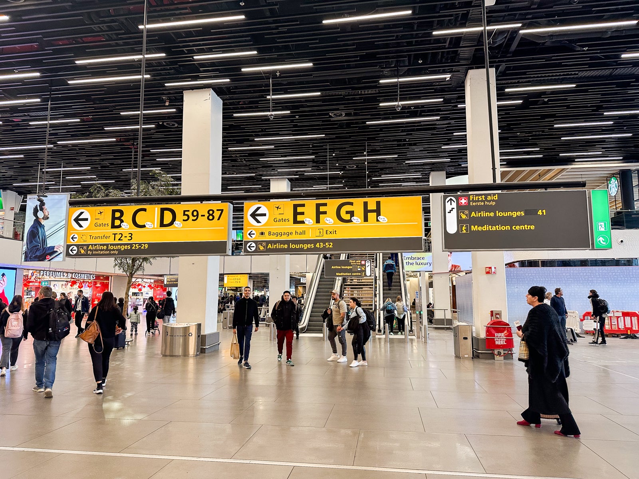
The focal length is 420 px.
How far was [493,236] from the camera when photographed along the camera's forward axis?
219 inches

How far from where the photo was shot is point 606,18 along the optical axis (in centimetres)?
827

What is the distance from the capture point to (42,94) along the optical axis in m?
11.2

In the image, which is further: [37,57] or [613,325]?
[613,325]

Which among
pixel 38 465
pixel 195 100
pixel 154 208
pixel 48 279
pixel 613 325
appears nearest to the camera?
pixel 38 465

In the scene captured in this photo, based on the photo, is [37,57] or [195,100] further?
[195,100]

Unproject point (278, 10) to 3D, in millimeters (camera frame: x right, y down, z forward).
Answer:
(-757, -4283, 7883)

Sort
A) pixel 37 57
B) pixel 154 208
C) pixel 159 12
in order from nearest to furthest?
pixel 154 208
pixel 159 12
pixel 37 57

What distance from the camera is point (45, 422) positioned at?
492 centimetres

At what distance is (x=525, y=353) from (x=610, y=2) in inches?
270

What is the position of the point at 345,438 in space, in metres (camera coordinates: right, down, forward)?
(0.27, 2.06, 4.38)

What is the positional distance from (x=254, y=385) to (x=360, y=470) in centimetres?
375

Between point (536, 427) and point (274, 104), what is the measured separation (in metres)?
10.3

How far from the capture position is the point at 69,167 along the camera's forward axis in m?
18.2

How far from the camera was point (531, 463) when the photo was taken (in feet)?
12.3

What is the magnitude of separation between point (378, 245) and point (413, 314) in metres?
21.3

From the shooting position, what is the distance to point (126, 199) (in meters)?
5.59

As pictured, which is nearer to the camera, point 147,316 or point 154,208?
point 154,208

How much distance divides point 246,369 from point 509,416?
5.09 meters

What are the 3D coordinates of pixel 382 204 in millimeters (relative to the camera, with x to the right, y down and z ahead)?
(912, -510, 6160)

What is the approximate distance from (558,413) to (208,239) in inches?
198

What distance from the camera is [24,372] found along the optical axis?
830cm

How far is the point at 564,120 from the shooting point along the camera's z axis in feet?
43.2
